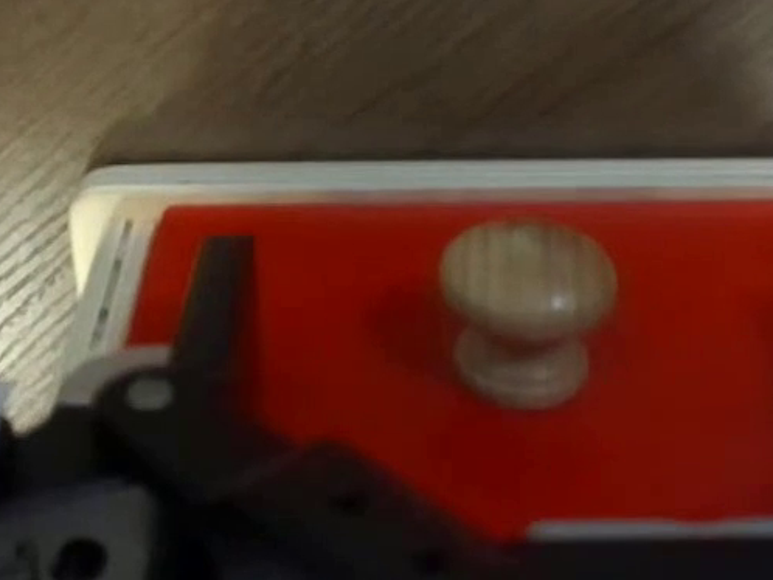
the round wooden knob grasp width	21 millimetres.
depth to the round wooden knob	154 millimetres.
